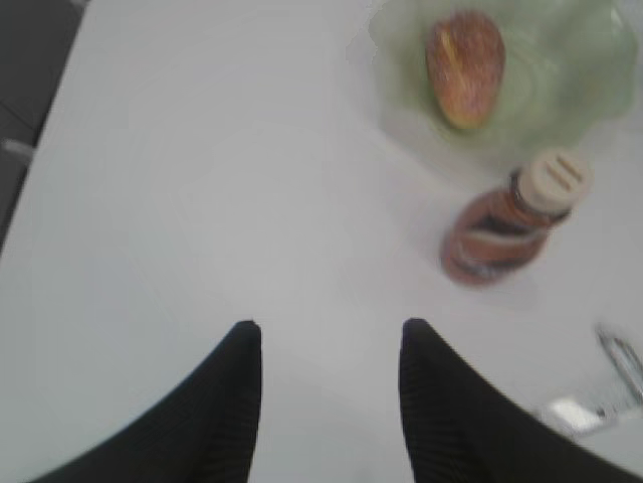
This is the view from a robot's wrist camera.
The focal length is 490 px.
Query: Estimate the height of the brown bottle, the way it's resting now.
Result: 16 cm.
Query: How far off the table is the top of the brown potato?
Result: 6 cm.
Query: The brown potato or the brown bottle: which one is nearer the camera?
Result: The brown bottle.
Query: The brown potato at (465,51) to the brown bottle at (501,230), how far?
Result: 18 cm.
